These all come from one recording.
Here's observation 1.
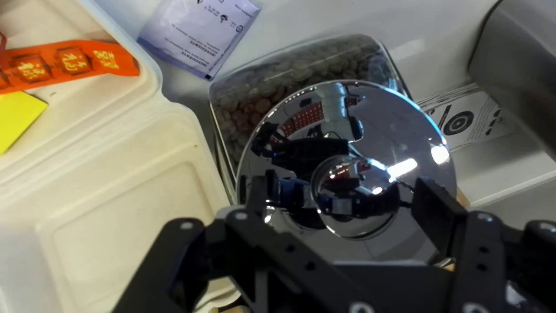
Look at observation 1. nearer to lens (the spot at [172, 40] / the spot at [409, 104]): the spot at [409, 104]
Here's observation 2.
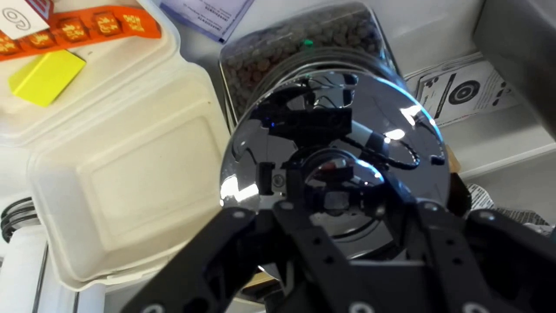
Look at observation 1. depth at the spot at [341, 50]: 8.6 inches
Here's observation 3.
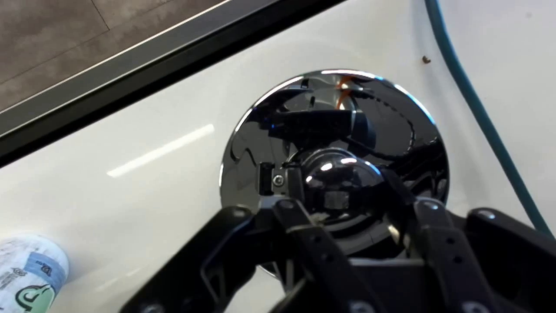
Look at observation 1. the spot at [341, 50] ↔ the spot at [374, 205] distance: 4.4 inches
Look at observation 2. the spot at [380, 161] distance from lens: 6.9 inches
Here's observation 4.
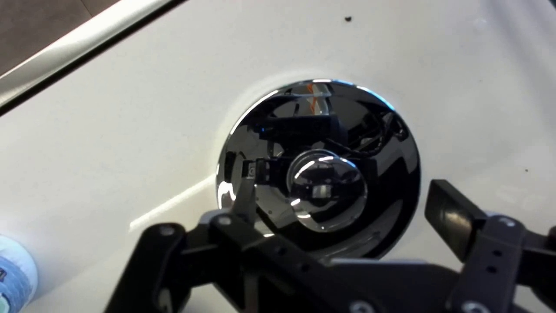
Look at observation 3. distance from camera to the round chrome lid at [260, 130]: 7.1 inches
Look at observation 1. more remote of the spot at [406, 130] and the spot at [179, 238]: the spot at [406, 130]
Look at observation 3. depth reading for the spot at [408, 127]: 6.9 inches
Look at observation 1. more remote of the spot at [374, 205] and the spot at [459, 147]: the spot at [459, 147]
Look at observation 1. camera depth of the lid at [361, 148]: 7.0 inches
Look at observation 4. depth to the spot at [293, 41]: 7.6 inches
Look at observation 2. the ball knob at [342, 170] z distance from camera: 6.6 inches
